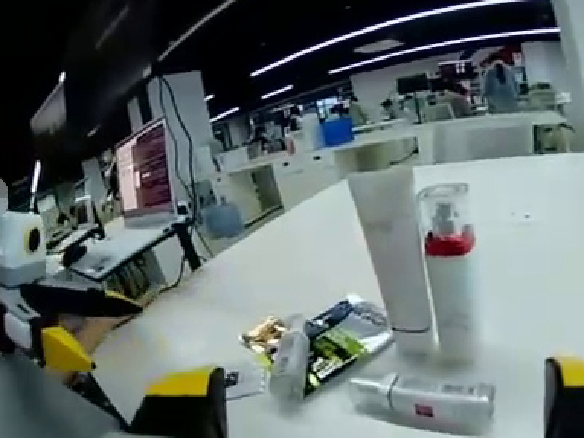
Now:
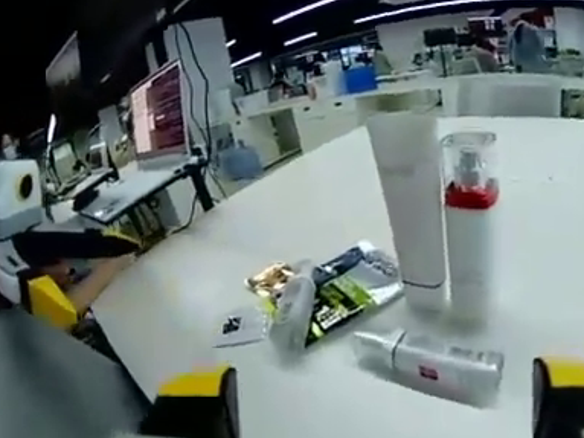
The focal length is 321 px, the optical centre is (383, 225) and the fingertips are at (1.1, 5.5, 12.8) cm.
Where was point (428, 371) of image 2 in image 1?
[423, 408]
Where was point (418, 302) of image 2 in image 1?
[408, 348]
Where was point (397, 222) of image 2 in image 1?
[382, 273]
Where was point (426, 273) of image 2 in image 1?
[413, 319]
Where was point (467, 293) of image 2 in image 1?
[453, 335]
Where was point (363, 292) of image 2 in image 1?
[355, 342]
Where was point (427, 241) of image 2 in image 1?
[412, 290]
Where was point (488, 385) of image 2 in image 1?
[482, 416]
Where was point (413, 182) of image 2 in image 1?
[394, 235]
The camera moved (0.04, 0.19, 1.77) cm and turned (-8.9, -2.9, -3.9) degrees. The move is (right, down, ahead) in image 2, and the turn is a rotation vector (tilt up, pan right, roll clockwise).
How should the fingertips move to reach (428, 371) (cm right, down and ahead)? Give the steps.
Match in image 1: (423, 408)
Lens distortion: too large to triangulate
Depth by eye: about 22.2 cm
Right of the camera: about 3.4 cm
Down from the camera: about 11.0 cm
From the fingertips = (right, down, depth) - fingertips = (3.4, 11.0, 22.2) - (1.1, 5.5, 12.8) = (2.3, 5.5, 9.4) cm
If I closed now, would that point be between the fingertips? no
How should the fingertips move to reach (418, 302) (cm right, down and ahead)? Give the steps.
Match in image 1: (408, 348)
Lens distortion: small
Without the rotation = (408, 348) rotated by (8.9, 2.9, 3.9) degrees = (416, 296)
Shift in y = 296 - 302 = -6 px, too small to triangulate
Depth by eye: about 30.6 cm
Right of the camera: about 3.4 cm
Down from the camera: about 7.6 cm
From the fingertips = (right, down, depth) - fingertips = (3.4, 7.6, 30.6) - (1.1, 5.5, 12.8) = (2.3, 2.1, 17.8) cm
If I closed now, would that point be between the fingertips? no
